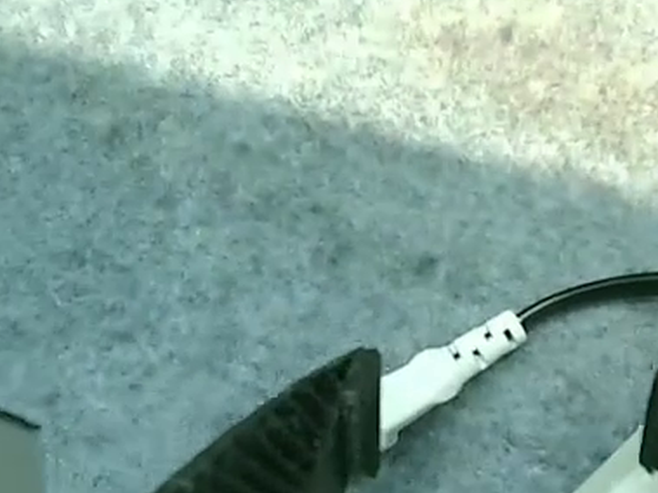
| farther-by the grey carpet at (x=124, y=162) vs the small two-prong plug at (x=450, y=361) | 1.1 in |
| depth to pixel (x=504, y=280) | 6.2 in |
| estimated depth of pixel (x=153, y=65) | 7.1 in |
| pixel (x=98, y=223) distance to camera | 7.4 in |
